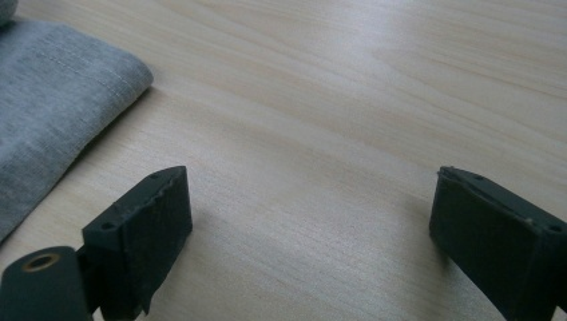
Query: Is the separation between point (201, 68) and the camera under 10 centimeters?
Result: no
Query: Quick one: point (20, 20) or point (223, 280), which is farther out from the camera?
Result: point (20, 20)
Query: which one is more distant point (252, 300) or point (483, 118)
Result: point (483, 118)
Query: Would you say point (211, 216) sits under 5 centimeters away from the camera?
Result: no
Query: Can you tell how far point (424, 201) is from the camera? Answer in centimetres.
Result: approx. 10.5 centimeters
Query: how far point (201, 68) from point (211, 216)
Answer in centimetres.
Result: approx. 7.3 centimeters
